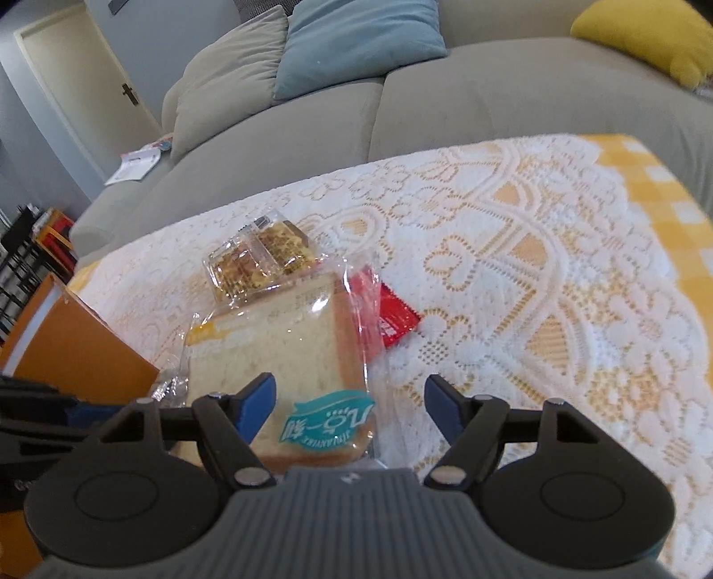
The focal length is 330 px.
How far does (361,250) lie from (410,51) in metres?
0.579

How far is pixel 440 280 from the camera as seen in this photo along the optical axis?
207mm

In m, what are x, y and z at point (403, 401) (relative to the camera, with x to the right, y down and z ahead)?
(0.027, 0.052, 0.166)

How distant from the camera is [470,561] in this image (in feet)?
0.115

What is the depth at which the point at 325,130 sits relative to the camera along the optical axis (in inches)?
19.69

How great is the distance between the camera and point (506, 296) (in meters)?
0.181

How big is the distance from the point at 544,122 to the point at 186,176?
0.701 meters

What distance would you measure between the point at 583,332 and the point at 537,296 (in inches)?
1.43

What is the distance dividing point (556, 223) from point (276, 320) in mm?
198

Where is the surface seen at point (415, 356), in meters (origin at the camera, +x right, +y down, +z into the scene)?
(0.035, 0.031, 0.180)

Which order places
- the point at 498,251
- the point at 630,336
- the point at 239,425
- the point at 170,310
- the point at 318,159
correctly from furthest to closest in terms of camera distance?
the point at 318,159 → the point at 170,310 → the point at 498,251 → the point at 630,336 → the point at 239,425

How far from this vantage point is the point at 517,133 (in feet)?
1.000

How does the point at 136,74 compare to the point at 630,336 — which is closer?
the point at 630,336

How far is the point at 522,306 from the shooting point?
6.79 inches

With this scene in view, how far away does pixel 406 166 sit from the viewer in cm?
31.4

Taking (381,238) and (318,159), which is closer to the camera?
(381,238)

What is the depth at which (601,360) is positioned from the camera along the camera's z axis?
0.133m

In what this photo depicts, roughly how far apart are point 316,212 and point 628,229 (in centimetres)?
27.4

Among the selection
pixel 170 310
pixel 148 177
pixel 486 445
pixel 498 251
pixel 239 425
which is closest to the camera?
pixel 486 445

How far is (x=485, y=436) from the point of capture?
2.76 inches

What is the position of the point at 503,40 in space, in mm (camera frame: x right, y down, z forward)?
(379, -647, 574)

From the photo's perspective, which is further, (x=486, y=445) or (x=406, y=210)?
(x=406, y=210)

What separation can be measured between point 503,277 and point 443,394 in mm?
114
